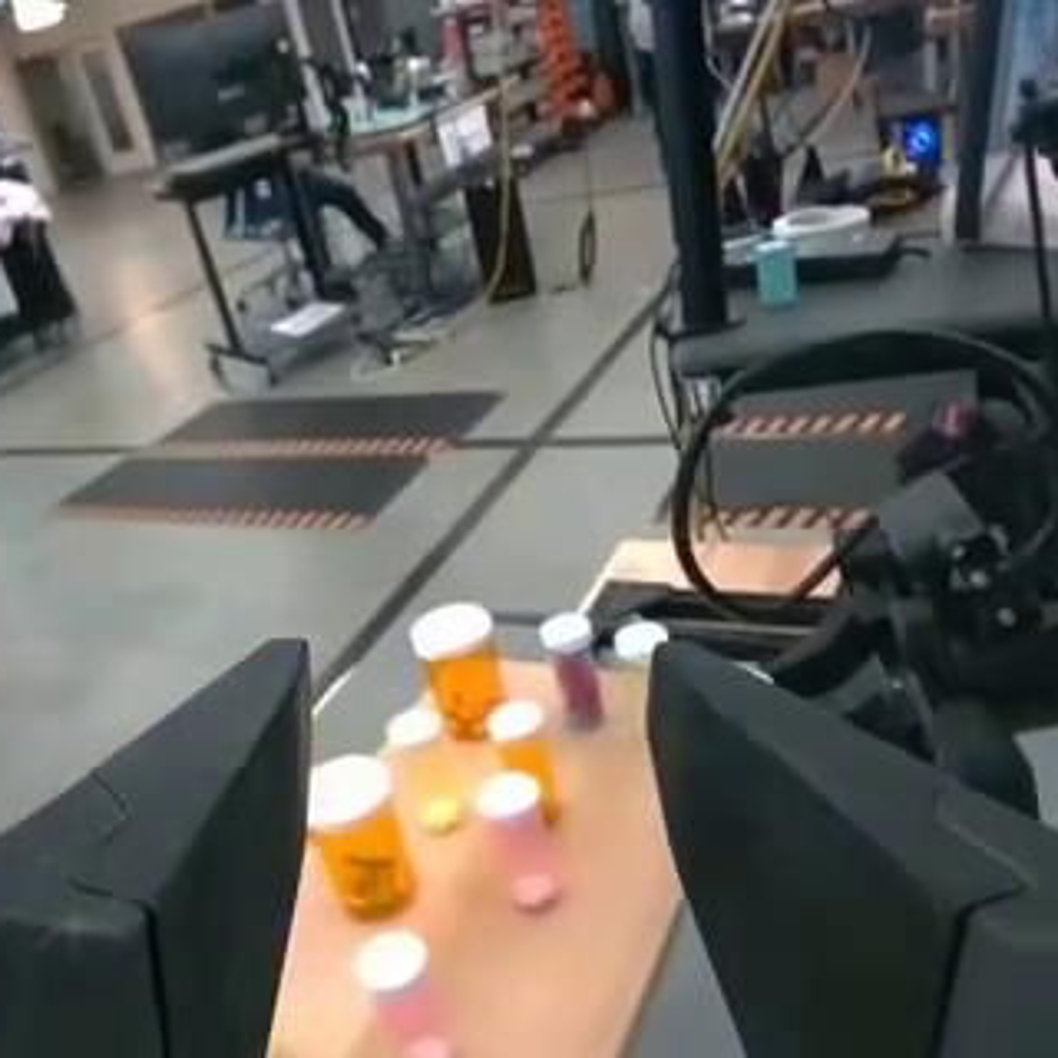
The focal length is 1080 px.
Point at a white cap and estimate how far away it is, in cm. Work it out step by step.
Location: (454, 626)
Endpoints: (410, 640), (490, 620)
Size in the image = sqrt((490 - 410)^2 + (640 - 620)^2) = 82 px
Actual size ≈ 4.6 cm
Distance = focal length * actual size / size in the image = 1080 * 4.6 / 82 = 60.6 cm
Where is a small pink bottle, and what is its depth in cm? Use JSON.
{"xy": [395, 953], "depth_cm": 40.5}
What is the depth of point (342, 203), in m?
4.712
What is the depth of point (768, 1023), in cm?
8.1
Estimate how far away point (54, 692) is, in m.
2.783
